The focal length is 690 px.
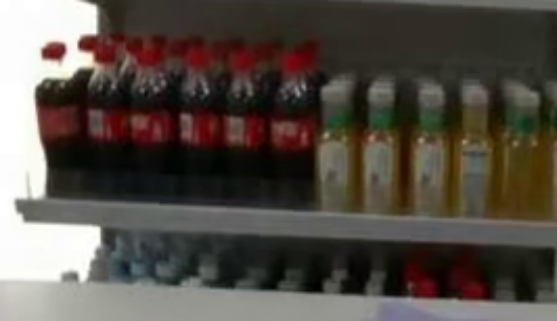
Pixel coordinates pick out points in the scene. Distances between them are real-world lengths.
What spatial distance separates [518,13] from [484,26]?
70 millimetres

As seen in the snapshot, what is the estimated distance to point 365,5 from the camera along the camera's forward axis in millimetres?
1355

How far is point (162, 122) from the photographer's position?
1124 millimetres

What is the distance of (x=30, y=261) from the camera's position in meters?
1.873

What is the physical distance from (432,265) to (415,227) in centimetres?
16.5

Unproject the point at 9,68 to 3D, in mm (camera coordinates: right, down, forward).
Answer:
(-619, -213, 1829)

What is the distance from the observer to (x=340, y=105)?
107.8cm

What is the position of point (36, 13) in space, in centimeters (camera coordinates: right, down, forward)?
(-53.9, -33.3, 177.1)

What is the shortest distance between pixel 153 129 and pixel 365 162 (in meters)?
0.327

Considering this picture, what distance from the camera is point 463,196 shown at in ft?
3.436

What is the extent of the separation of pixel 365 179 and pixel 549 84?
35.4cm

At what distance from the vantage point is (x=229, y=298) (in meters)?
0.542

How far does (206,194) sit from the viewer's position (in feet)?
3.734

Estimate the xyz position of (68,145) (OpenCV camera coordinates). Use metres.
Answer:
(-0.315, -0.020, 1.166)

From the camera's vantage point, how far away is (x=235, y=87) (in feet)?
3.614

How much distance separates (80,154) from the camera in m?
1.167

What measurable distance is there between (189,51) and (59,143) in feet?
0.802

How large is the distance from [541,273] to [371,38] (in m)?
0.560
